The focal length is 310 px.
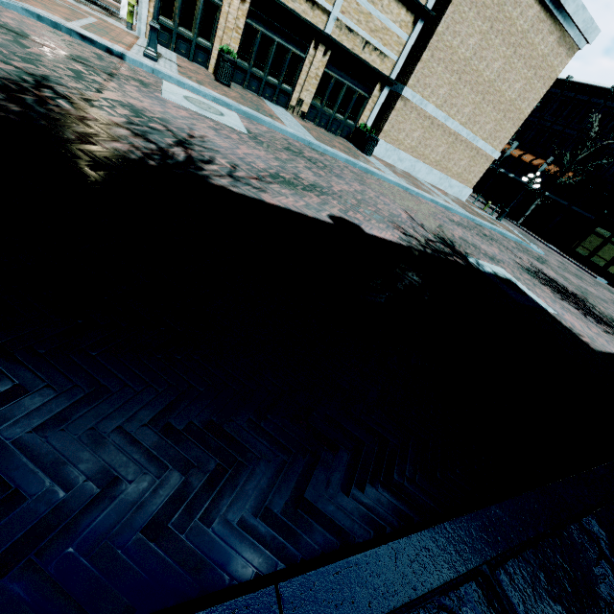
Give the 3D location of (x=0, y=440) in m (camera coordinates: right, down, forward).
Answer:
(-1.34, 0.59, 1.34)

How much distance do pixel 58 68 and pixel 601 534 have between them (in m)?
9.30

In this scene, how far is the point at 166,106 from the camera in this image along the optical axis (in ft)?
21.5

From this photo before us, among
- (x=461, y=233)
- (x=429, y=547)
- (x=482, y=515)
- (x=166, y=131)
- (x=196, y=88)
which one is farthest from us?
(x=461, y=233)

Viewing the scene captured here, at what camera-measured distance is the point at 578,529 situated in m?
2.30

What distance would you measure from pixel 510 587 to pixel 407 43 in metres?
19.6

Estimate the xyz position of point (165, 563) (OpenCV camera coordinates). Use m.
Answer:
(-0.59, 1.07, 1.28)

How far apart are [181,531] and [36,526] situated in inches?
21.5

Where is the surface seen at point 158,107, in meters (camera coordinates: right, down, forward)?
(-3.01, -4.04, 6.23)

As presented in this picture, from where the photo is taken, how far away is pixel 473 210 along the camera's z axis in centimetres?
1983

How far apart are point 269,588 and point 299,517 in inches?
16.3

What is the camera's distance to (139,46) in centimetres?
997

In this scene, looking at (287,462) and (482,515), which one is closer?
(287,462)

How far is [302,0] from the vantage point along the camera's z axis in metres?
12.7

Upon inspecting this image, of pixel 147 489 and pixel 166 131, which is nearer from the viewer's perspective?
pixel 147 489

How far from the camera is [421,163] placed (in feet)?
63.9

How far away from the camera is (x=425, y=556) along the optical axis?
1.62 meters

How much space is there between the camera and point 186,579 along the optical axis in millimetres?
1274

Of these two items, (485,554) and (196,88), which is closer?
(485,554)

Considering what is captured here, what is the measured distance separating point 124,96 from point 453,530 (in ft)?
25.9

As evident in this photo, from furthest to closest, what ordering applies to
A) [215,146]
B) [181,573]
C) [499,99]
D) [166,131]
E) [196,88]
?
1. [499,99]
2. [196,88]
3. [215,146]
4. [166,131]
5. [181,573]

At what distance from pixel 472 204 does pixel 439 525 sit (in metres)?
26.2

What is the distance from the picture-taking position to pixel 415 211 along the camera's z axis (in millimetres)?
10539
